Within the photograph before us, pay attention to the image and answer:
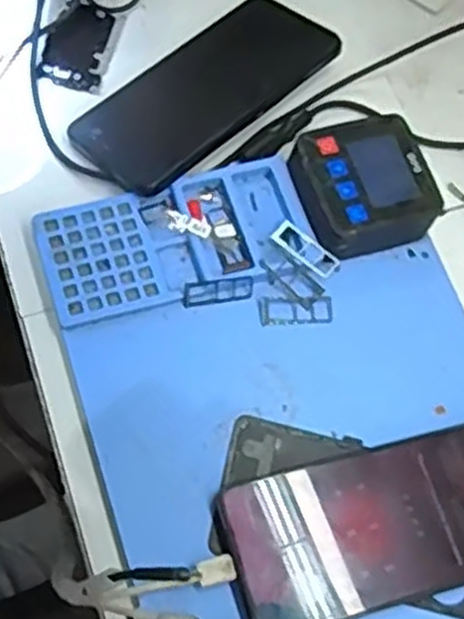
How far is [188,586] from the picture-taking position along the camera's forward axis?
0.355m

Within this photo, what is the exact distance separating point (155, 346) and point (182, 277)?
4.3 cm

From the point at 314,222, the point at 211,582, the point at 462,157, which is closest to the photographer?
the point at 211,582

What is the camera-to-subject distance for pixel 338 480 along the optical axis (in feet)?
1.263

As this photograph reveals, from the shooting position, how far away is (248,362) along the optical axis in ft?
1.353

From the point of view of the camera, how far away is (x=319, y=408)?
1.338 ft

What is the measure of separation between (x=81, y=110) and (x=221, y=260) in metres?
0.131

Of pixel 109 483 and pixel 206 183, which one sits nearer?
pixel 109 483

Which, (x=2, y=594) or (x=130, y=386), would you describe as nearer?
(x=130, y=386)

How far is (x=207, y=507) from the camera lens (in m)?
0.377

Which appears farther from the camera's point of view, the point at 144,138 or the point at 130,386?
the point at 144,138

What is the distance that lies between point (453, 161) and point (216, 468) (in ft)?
0.811

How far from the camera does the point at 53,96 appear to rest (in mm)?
468

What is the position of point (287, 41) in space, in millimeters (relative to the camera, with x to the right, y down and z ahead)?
(33, -164, 489)

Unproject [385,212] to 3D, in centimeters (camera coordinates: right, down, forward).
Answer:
(8.2, -5.2, 42.9)

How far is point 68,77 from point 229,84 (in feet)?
0.328

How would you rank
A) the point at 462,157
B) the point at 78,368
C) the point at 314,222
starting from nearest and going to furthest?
the point at 78,368 → the point at 314,222 → the point at 462,157

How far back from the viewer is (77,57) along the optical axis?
48.6 centimetres

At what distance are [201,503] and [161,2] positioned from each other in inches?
13.03

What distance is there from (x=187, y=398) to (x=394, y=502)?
117 millimetres

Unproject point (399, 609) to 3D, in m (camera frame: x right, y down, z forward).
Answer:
(0.081, 0.147, 0.371)

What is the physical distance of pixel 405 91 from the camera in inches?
20.24

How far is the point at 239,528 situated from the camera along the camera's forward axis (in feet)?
1.203
